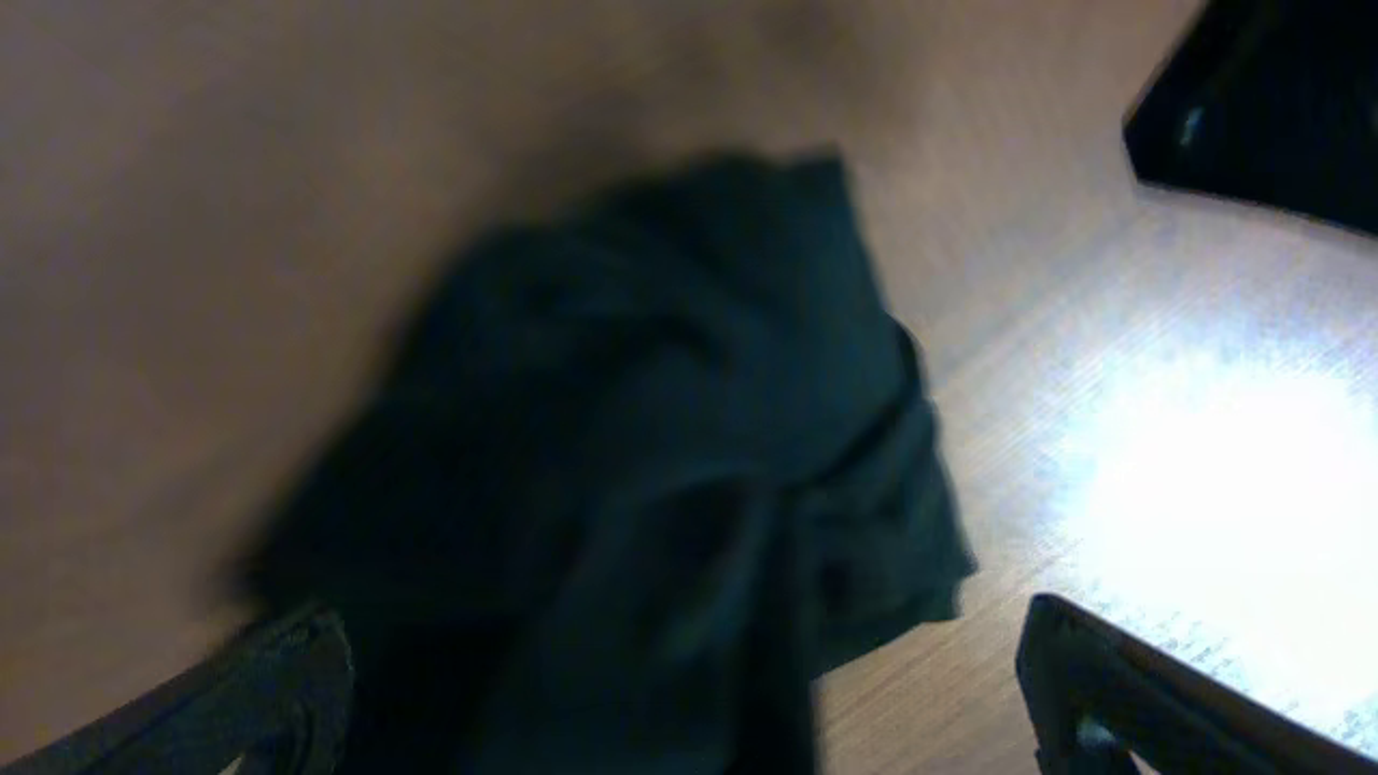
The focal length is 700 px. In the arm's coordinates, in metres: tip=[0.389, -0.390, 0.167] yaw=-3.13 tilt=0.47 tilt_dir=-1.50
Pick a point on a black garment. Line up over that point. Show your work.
Black garment: pixel (619, 524)
Where the gripper would land: (699, 502)
Gap right in the picture ≈ -0.026 m
Gap up in the picture ≈ -0.007 m
Picture right, in the arm's axes = (cos(yaw), sin(yaw)) = (cos(-3.13), sin(-3.13)) = (-1.000, -0.012)
Picture up, in the arm's axes = (-sin(yaw), cos(yaw)) = (0.012, -1.000)
Move = gap right · picture right + gap up · picture up = -0.026 · (-1.000, -0.012) + (-0.007) · (0.012, -1.000) = (0.026, 0.007) m
New position = tip + move = (0.389, -0.390) + (0.026, 0.007) = (0.415, -0.383) m
Length of the move = √(0.026² + 0.007²) = 0.027 m
Already lined up (within 0.02 m)? 0.027 ≥ 0.02, so no
